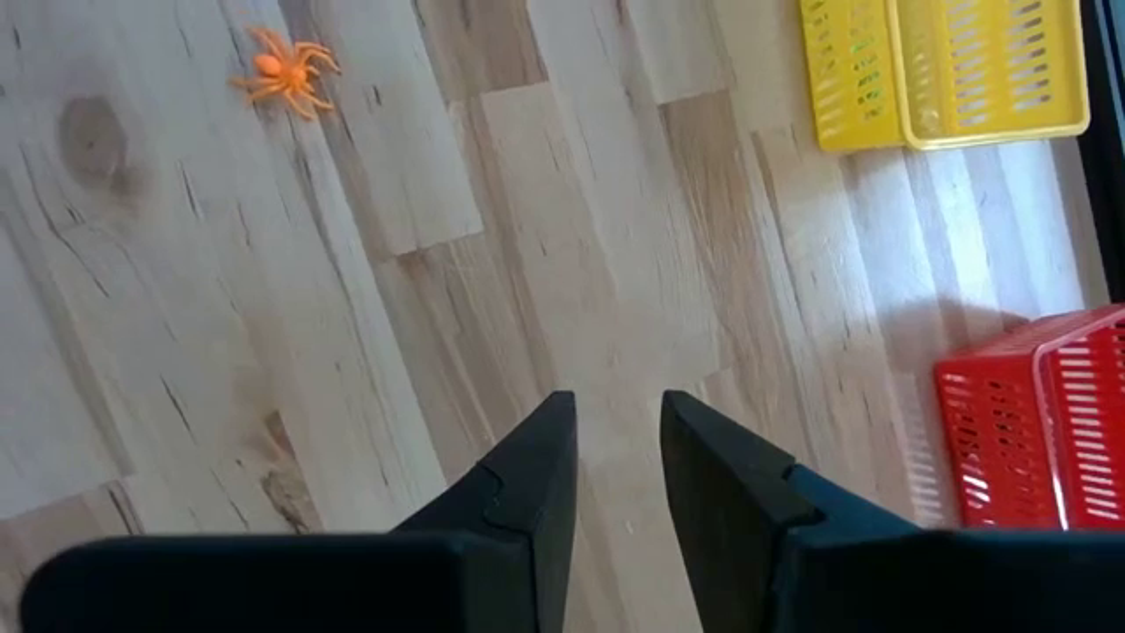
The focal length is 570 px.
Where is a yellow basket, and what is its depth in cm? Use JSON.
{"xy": [939, 72], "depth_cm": 29.5}
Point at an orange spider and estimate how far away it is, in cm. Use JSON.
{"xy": [283, 64], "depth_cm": 19.1}
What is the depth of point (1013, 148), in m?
0.322
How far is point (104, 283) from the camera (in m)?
0.176
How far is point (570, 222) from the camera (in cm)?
23.0
